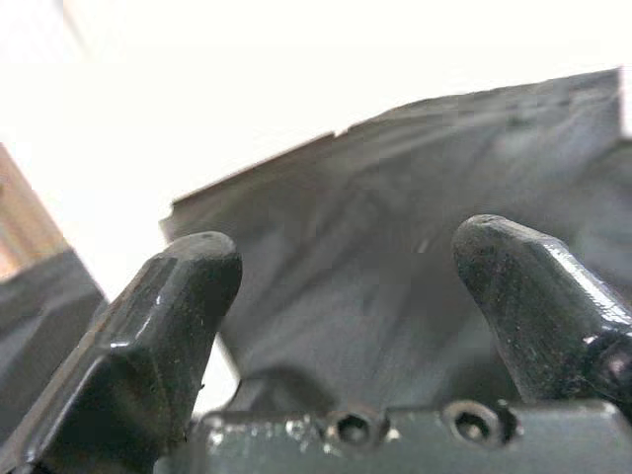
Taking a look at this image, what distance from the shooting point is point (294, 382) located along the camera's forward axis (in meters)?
0.16

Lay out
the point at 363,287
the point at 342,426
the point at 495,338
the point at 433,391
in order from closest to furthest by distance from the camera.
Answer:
the point at 342,426
the point at 495,338
the point at 433,391
the point at 363,287

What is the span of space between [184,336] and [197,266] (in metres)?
0.01

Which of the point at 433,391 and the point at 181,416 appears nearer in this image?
the point at 181,416

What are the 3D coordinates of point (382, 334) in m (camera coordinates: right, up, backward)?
(0.026, -0.042, -0.169)

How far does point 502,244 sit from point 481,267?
1.0 centimetres

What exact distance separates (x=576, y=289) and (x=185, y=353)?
0.221ft

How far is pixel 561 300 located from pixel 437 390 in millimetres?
79

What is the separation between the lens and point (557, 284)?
2.69 inches

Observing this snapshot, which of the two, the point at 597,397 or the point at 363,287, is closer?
the point at 597,397

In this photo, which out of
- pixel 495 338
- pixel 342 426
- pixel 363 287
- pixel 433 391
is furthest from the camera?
pixel 363 287

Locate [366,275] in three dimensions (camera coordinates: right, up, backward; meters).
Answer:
(0.024, -0.022, -0.215)

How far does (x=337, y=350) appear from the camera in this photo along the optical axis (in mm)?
170

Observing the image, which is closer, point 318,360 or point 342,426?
point 342,426

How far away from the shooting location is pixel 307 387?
6.17 inches

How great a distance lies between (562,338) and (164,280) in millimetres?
68

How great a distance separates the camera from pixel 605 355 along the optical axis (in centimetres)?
5.9

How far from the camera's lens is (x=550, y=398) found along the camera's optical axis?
67mm

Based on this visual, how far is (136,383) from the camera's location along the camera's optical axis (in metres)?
0.06

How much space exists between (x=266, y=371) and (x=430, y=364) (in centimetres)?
7.0

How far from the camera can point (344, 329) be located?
180 mm

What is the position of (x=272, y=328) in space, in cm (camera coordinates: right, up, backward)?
(-2.5, -4.6, -19.8)

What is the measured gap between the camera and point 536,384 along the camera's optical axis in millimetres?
71
